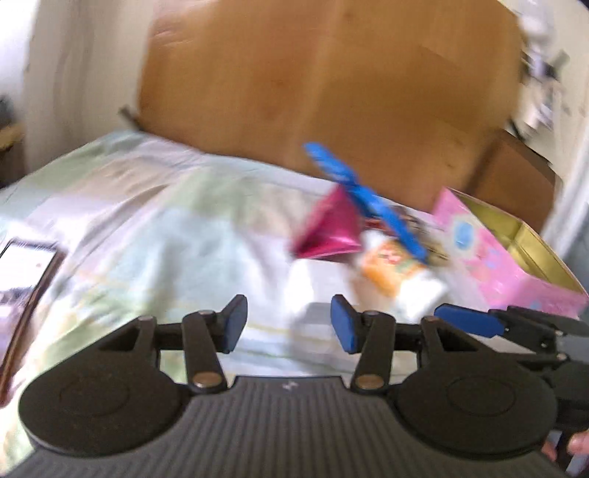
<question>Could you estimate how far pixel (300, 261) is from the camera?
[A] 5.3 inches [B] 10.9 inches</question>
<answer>[B] 10.9 inches</answer>
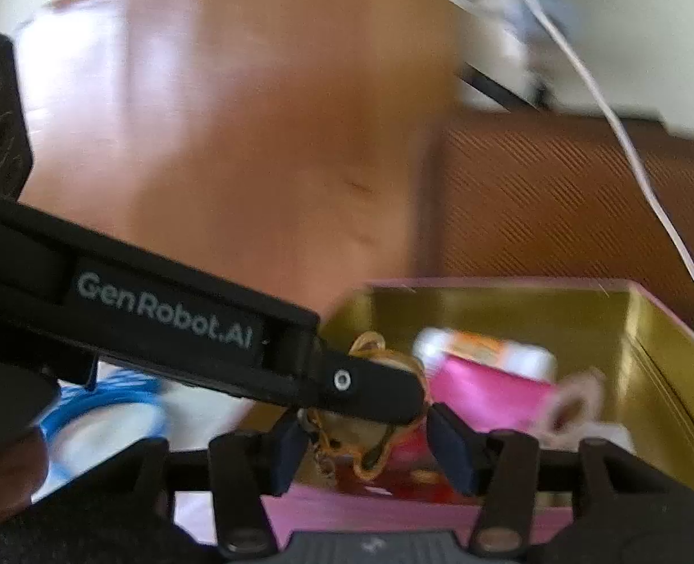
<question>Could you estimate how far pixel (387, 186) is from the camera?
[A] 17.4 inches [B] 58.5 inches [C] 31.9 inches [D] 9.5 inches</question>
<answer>[A] 17.4 inches</answer>
